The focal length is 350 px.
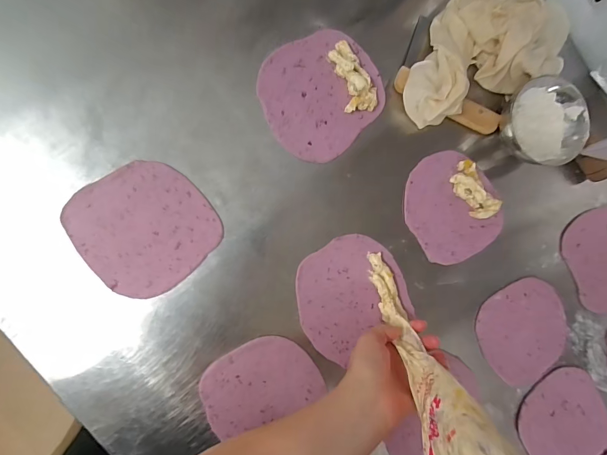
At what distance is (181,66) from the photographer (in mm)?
398

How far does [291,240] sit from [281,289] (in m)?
0.060

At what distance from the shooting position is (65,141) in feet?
1.265

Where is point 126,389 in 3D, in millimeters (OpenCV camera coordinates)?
(-203, 186, 400)

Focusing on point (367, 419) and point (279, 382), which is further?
point (279, 382)

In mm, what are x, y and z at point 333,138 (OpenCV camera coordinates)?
(38, -110, 431)

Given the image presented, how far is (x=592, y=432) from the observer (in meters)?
0.496

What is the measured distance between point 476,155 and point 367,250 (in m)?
0.249

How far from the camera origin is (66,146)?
0.386 m

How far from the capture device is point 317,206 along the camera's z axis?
42.9 cm

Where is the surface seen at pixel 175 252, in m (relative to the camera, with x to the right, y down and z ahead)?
(-0.148, 0.029, 0.401)

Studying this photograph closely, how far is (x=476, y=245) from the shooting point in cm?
46.8

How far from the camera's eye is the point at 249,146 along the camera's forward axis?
0.413 meters

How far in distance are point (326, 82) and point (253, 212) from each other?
0.184m

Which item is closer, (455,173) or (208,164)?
(208,164)

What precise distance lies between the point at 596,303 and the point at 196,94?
61.5 centimetres

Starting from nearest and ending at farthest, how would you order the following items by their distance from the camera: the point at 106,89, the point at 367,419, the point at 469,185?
the point at 367,419 < the point at 106,89 < the point at 469,185

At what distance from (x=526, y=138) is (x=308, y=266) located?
13.34 inches

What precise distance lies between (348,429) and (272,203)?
24.9 centimetres

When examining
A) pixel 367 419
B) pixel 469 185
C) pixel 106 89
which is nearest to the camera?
pixel 367 419

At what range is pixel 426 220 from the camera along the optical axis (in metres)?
0.453

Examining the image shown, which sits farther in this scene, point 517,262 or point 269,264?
point 517,262

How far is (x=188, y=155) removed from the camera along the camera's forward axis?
0.404 m
